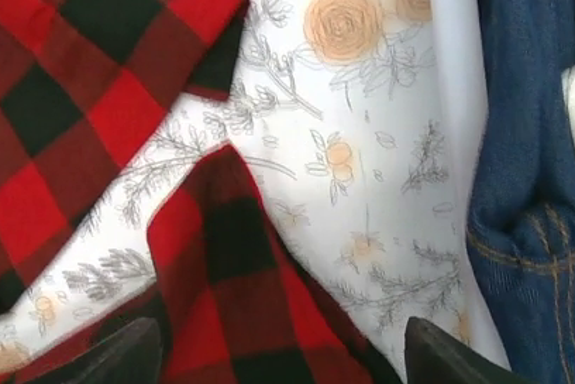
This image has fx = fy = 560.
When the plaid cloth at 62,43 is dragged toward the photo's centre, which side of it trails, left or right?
left

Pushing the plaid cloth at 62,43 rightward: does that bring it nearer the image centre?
yes

